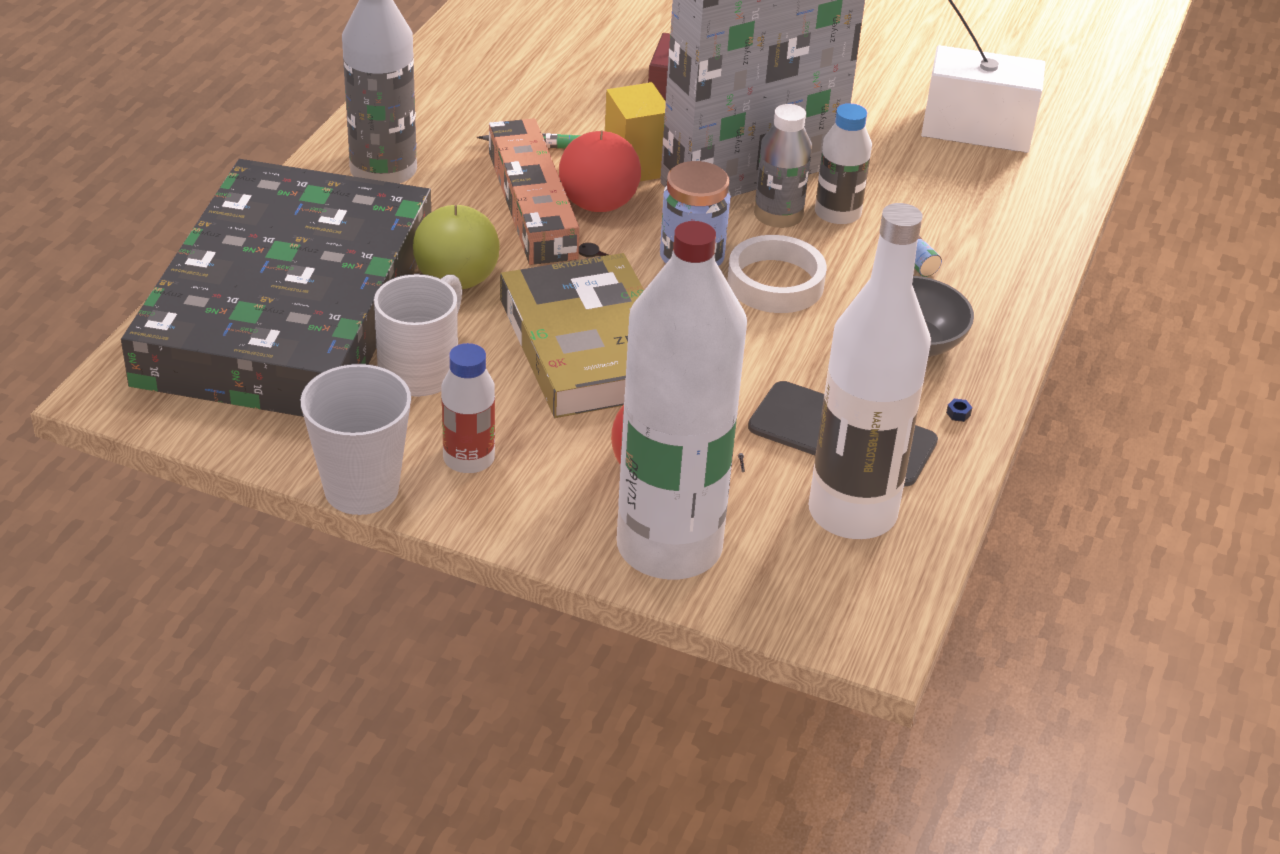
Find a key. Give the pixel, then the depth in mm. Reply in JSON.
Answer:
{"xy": [590, 250], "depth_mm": 1891}

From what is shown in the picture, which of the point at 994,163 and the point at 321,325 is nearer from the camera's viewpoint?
the point at 321,325

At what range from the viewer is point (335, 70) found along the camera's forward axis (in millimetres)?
3538

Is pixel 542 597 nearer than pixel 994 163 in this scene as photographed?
Yes

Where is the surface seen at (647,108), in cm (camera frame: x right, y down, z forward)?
(0.8, -32.1, 194.9)

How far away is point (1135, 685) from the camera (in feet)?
8.208

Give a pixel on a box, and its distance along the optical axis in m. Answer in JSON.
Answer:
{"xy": [533, 192], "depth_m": 1.897}

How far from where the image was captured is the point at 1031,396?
176.0 cm

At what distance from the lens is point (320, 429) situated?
153.2 cm

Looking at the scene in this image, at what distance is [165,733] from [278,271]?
0.838 meters

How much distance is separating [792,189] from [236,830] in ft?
3.295

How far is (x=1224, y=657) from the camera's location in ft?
8.354

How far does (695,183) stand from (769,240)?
0.348ft

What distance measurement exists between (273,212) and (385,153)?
162mm

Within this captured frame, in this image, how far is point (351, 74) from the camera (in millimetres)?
1887

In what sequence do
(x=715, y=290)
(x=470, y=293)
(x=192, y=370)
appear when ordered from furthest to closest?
(x=470, y=293) > (x=192, y=370) > (x=715, y=290)

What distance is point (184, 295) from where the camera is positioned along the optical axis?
5.646 feet

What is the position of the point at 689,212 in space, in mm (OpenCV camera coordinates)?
(47, -202, 1821)

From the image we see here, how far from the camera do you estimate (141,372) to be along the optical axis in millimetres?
1693
